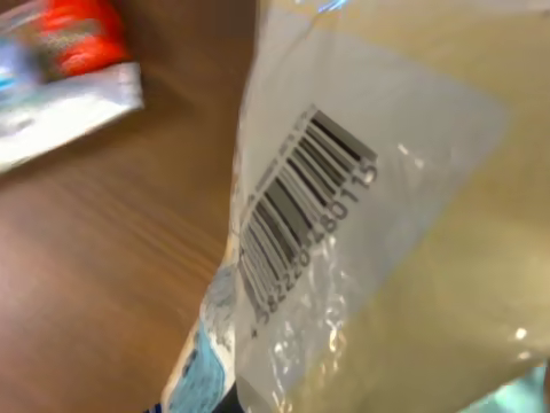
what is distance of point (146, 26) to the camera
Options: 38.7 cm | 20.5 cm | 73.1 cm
38.7 cm
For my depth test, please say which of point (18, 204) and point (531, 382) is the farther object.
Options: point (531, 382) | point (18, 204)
point (18, 204)
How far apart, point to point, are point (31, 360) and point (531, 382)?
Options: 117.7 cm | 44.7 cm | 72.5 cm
44.7 cm
